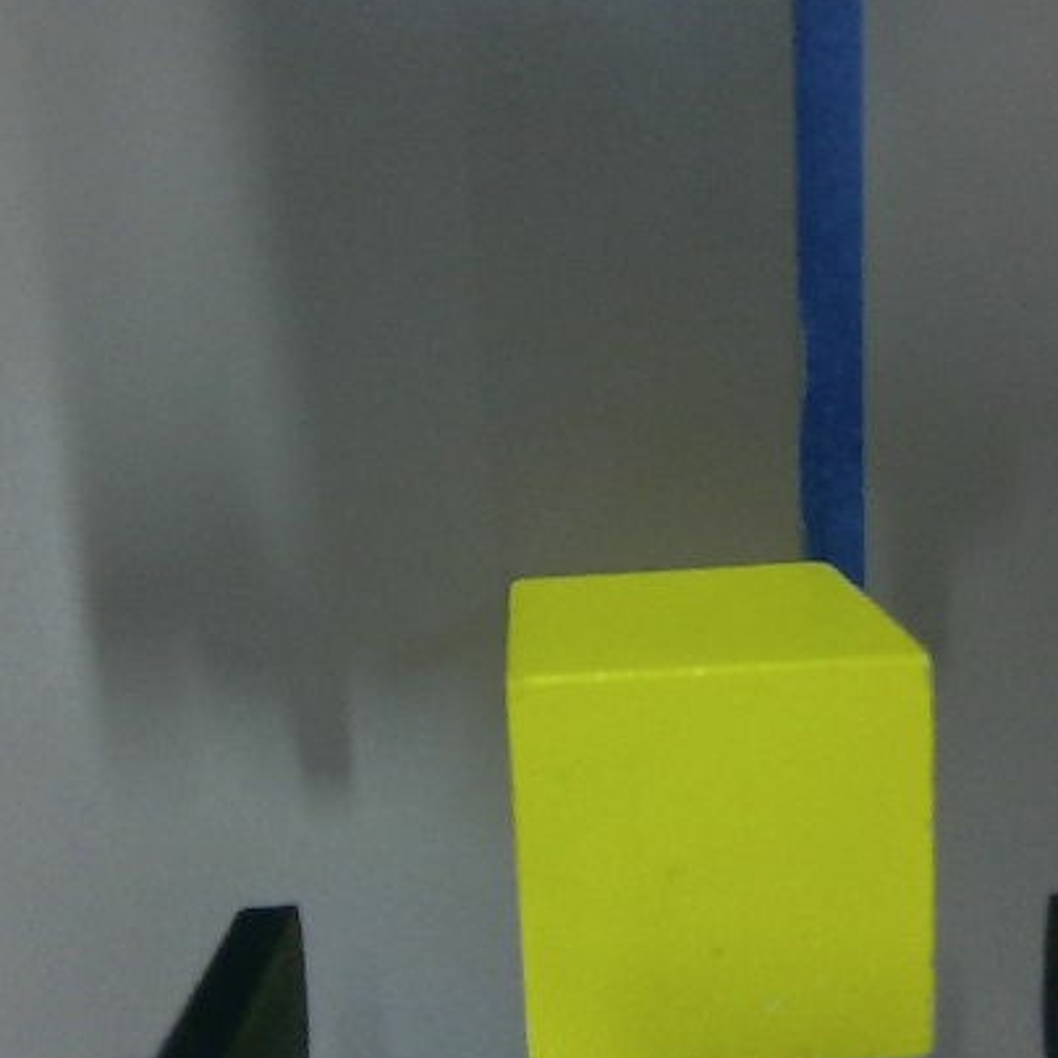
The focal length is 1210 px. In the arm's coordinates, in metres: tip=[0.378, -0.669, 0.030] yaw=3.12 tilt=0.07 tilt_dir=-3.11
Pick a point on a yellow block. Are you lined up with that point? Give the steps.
Yellow block: at (726, 828)
Where the gripper would land: (667, 927)
Error right in the picture ≈ 0.006 m
Error up in the picture ≈ 0.019 m
Picture right, in the arm's axes = (cos(yaw), sin(yaw)) = (cos(3.12), sin(3.12)) = (-1.000, 0.022)
Picture up, in the arm's axes = (-sin(yaw), cos(yaw)) = (-0.022, -1.000)
Move = error right * picture right + error up * picture up = 0.006 * (-1.000, 0.022) + 0.019 * (-0.022, -1.000) = (-0.006, -0.019) m
Goal = tip + move = (0.378, -0.669) + (-0.006, -0.019) = (0.372, -0.688) m
Distance to move = sqrt((-0.006)^2 + (-0.019)^2) = 0.01992 m
Lined up (within 0.02 m)? 0.01992 < 0.02, so yes
